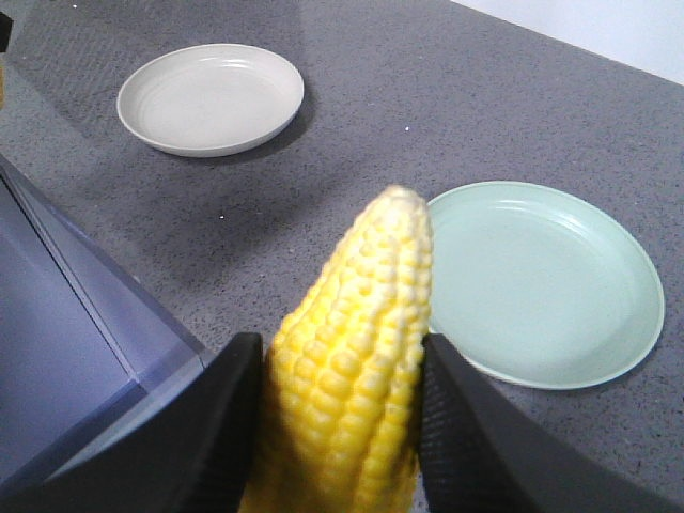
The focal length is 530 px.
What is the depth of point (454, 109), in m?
0.590
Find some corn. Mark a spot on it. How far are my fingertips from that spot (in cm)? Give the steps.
Where the fingertips would meet: at (341, 370), depth ≈ 12.0 cm
Corn: at (338, 426), depth ≈ 10.0 cm
Forward = object depth - fingertip depth = 10.0 - 12.0 = -2.0 cm
Right of the fingertips ≈ -0.1 cm
Down from the fingertips ≈ 0.5 cm
Straight-line distance = √(forward² + right² + down²) = √((-2.0)² + (-0.1)² + 0.5²) = 2.1 cm
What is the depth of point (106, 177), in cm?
52.3
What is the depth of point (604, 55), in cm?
66.5
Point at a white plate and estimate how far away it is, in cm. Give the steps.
Location: (207, 100)
Edges: (118, 100), (300, 100)
Size in pixels = 300 - 118 = 182 px
Actual size ≈ 19.4 cm
Depth = focal length × actual size / size in pixels = 530 × 19.4 / 182 = 56.5 cm
